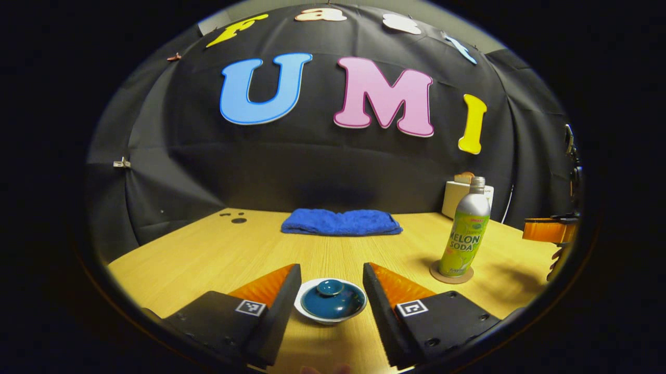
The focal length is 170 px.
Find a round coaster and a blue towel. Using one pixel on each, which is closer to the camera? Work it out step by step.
Round coaster: at (454, 281), depth ≈ 17.8 cm
Blue towel: at (361, 222), depth ≈ 46.7 cm
Depths: 17.8 < 46.7
Answer: round coaster
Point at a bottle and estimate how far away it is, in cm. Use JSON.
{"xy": [472, 211], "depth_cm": 17.0}
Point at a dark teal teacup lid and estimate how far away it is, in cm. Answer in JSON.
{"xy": [334, 300], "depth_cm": 11.8}
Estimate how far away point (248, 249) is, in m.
0.310
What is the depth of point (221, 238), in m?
0.339
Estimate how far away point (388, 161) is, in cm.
51.9
